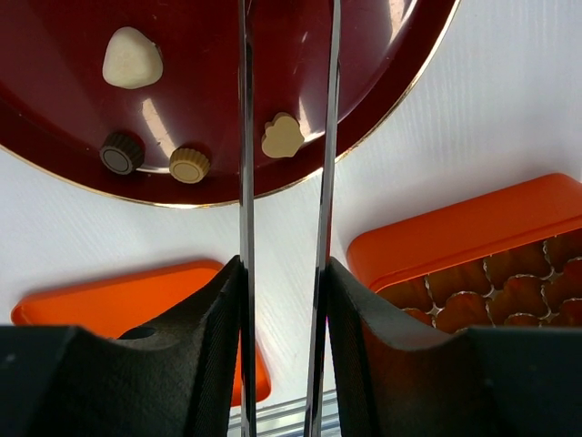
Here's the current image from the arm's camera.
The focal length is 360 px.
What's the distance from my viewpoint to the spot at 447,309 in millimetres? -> 275
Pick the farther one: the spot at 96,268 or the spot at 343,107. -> spot at 96,268
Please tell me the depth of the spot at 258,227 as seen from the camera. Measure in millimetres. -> 273
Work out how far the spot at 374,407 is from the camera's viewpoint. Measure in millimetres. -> 68
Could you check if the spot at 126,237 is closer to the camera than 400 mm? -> yes
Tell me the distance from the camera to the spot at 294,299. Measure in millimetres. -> 315
